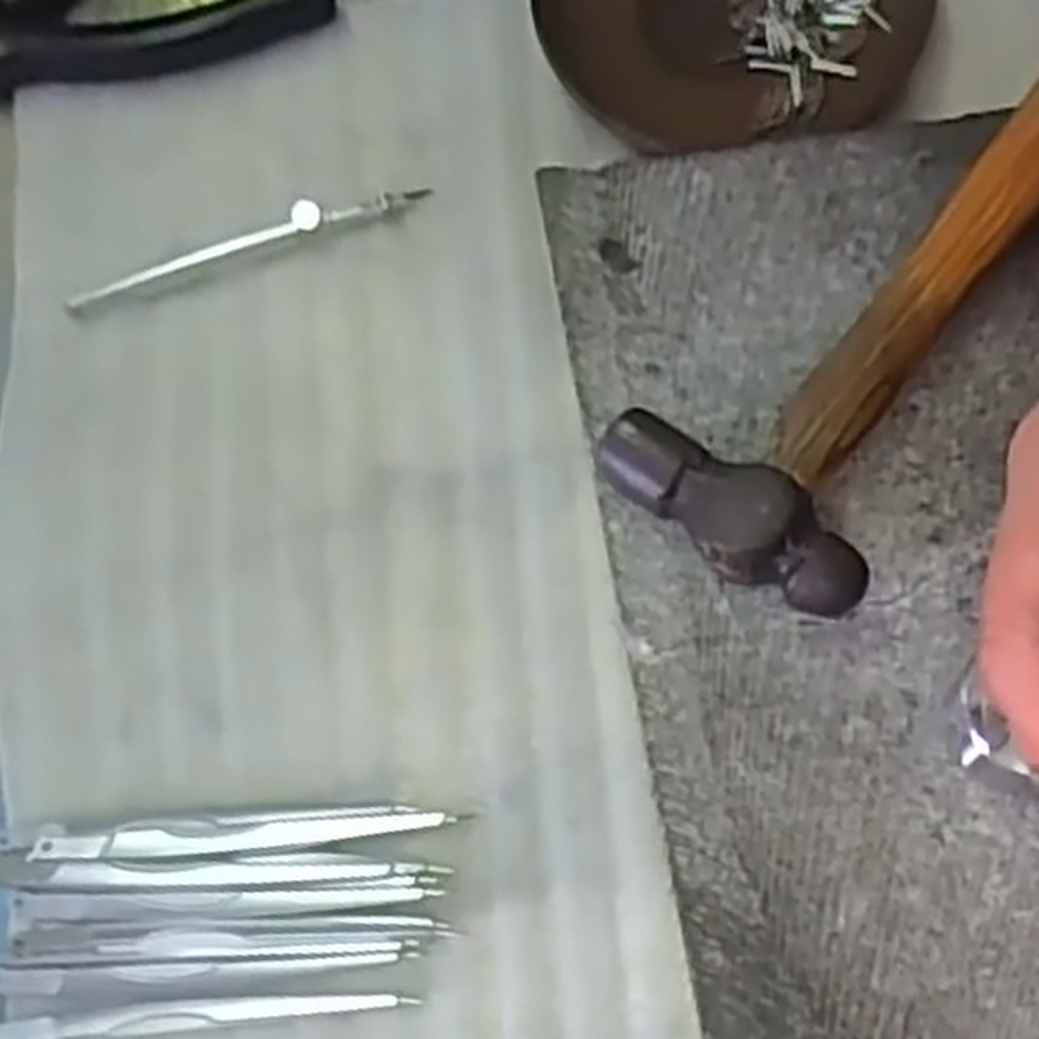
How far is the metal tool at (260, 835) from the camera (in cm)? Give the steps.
Opposite edges: (15, 852), (461, 815)
Actual span across the line of sight ~ 11.6 cm
Apparent span = sqrt((461 - 15)**2 + (852 - 815)**2) = 448 px
Focal length ~ 1280 px
Depth = focal length * actual span / apparent span = 1280 * 11.6 / 448 = 33.1 cm
